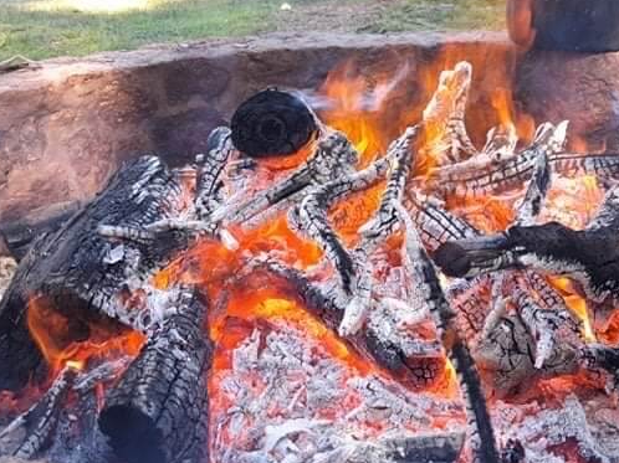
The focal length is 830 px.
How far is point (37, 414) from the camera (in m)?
2.059
